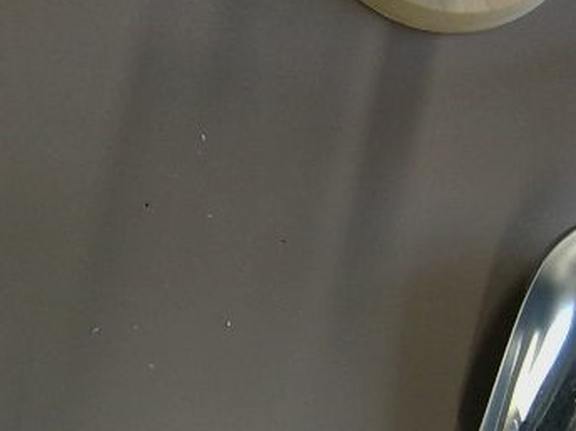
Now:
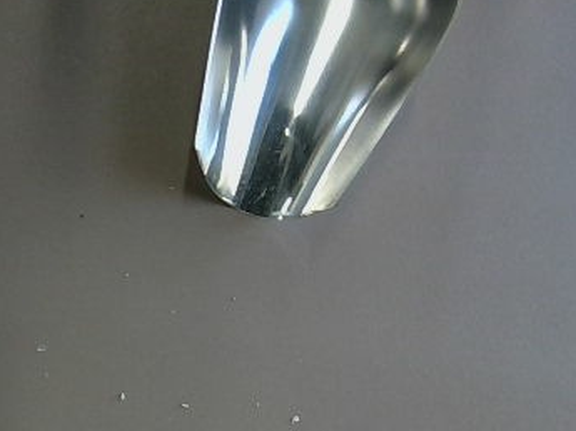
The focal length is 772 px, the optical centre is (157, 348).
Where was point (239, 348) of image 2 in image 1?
out of view
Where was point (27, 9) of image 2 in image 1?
[318, 290]
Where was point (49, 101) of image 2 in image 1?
[330, 374]
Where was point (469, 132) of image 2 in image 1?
out of view
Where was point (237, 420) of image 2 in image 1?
out of view
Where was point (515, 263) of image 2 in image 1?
out of view
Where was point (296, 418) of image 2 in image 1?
out of view
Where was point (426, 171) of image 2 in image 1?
out of view
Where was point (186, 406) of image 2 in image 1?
out of view
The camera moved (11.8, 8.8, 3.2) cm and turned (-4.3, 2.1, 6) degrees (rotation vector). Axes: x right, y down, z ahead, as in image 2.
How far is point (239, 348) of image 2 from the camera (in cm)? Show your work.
Match in image 1: out of view, so can't triangulate
Depth ≈ 35.6 cm
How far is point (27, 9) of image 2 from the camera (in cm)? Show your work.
Match in image 1: (318, 290)
Lens distortion: small
Without the rotation = (318, 290) rotated by (4.3, -2.1, -6) degrees = (280, 217)
Parallax in x = 280 - 27 = 253 px
Pixels from centre = 280 - 157 = 123 px
Depth = (focal length × move right - pixels from centre × move ahead) / parallax = (772 × 11.8 - 123 × 3.2) / 253 = (9109.6 - 393.6) / 253 = 8716 / 253 = 34.5 cm
